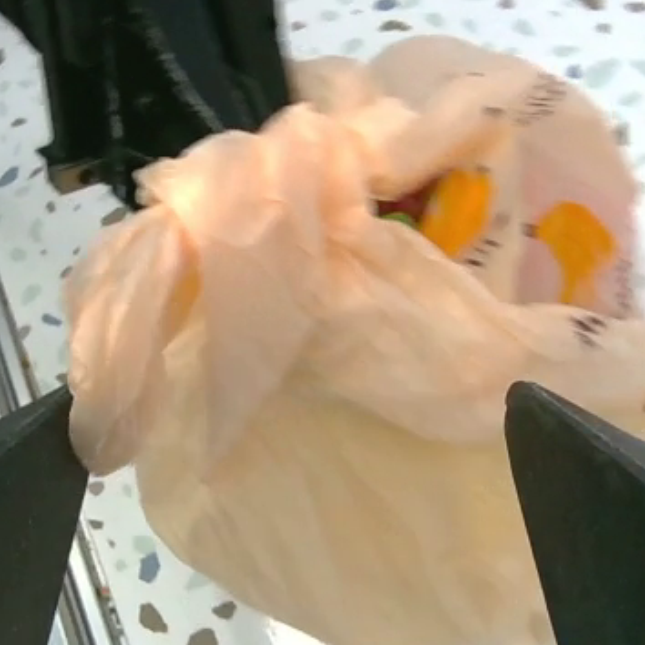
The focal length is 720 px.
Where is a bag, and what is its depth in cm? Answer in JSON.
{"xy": [297, 367], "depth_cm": 19.4}
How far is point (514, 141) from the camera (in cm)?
22.8
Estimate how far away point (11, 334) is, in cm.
46.7
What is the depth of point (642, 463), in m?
0.098
